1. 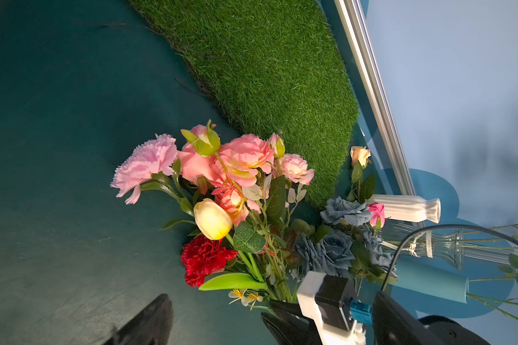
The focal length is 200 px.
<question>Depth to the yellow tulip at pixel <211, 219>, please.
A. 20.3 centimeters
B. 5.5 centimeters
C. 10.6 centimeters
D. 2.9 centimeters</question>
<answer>A</answer>
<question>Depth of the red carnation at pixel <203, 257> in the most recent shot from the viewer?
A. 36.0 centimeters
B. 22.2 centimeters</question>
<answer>B</answer>
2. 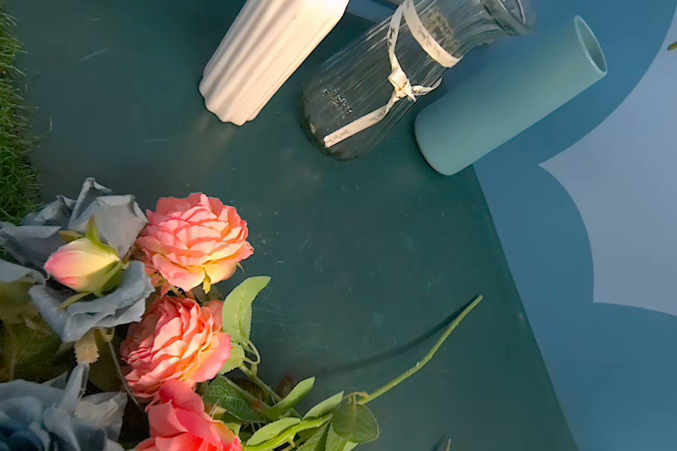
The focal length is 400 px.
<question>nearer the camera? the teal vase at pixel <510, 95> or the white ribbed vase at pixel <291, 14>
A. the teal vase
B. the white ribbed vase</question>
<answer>B</answer>
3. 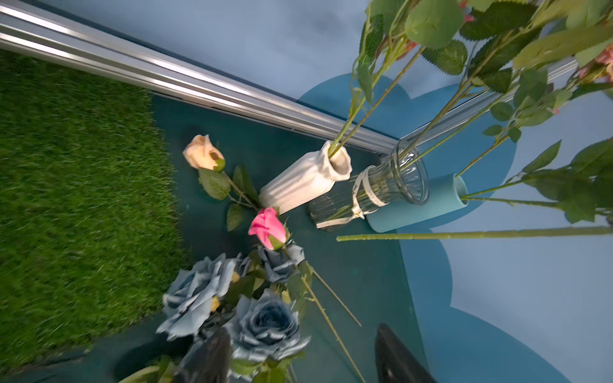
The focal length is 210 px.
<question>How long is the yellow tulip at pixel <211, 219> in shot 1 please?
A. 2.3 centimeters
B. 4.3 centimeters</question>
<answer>B</answer>
